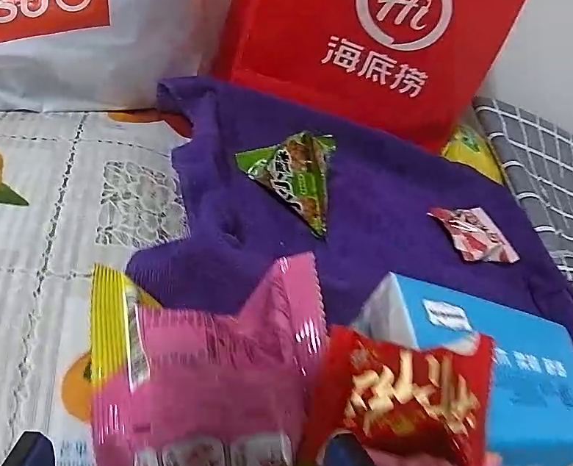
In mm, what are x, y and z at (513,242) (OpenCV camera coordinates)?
(227, -1, 409)

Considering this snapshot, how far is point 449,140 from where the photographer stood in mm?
456

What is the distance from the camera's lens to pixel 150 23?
284 mm

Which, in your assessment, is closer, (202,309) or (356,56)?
(202,309)

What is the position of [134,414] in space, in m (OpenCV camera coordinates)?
(-0.048, 0.057, 0.129)

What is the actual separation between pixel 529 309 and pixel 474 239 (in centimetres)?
8.1

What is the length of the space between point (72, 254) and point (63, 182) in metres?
0.062

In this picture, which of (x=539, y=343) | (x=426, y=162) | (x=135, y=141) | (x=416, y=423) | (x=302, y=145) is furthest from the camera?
(x=426, y=162)

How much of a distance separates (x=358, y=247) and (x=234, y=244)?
12.8 cm

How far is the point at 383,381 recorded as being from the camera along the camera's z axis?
150 mm

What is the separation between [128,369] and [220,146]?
181mm

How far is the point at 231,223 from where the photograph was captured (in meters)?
0.226

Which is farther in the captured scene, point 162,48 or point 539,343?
point 162,48

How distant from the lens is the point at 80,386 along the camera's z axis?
163 millimetres

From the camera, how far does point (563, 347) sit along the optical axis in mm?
234

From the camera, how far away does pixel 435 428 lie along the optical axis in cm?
13.4

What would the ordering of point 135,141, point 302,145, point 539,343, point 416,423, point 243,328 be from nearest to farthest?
1. point 416,423
2. point 243,328
3. point 539,343
4. point 302,145
5. point 135,141

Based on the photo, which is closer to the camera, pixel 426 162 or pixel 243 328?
pixel 243 328

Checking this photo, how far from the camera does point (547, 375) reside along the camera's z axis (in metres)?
0.204

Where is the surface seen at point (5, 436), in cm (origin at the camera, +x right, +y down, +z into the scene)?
(-10.5, 7.5, 13.4)

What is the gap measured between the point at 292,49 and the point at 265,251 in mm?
186

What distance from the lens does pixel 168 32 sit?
0.989 feet

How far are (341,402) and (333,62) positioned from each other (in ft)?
0.965
